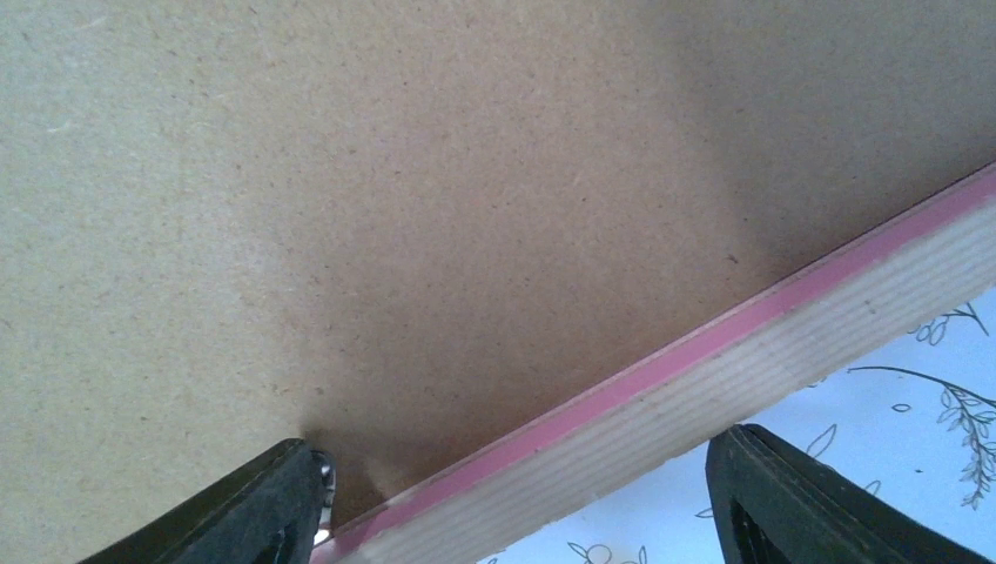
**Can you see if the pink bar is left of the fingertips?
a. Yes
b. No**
b

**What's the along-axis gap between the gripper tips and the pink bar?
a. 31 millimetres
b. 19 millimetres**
b

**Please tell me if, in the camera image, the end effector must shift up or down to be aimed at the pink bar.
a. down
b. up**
b

